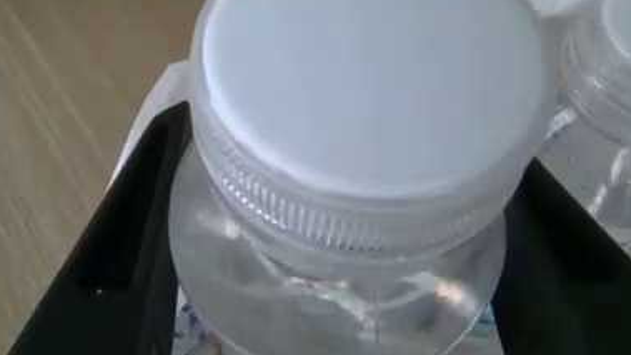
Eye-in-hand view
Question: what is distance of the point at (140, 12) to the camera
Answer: It's roughly 36.1 cm from the lens.

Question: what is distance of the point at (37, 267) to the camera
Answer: It's roughly 27.4 cm from the lens.

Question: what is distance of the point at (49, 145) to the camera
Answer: It's roughly 30.8 cm from the lens.

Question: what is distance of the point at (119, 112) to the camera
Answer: It's roughly 32.2 cm from the lens.

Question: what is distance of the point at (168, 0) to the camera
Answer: It's roughly 36.8 cm from the lens.

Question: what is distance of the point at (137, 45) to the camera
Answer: It's roughly 34.8 cm from the lens.

